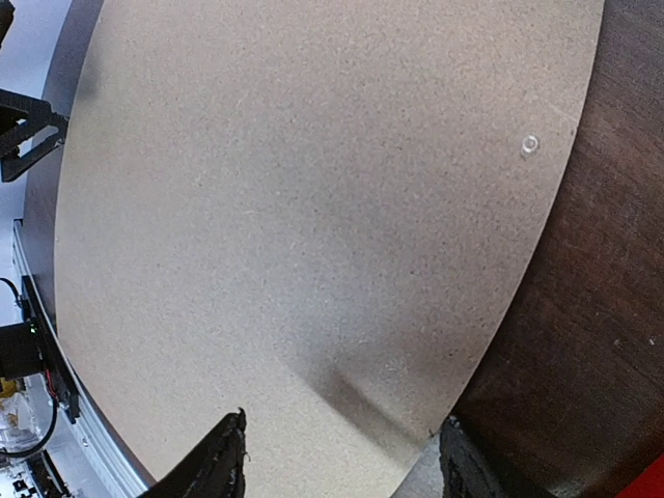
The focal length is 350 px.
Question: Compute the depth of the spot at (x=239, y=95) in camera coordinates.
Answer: Approximately 118 mm.

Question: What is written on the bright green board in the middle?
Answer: The board is brown, not green, and it looks blank.

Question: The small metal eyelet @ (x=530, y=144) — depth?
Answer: Roughly 75 mm from the viewpoint.

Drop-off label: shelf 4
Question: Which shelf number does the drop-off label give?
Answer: The label gives shelf 4.

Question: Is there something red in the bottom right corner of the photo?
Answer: Yes, there is.

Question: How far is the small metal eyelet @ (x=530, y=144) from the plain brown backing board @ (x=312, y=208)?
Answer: They're about 65 mm apart.

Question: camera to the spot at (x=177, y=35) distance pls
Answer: 136 mm from the camera.

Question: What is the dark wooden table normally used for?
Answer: It is used for putting things on and working at.

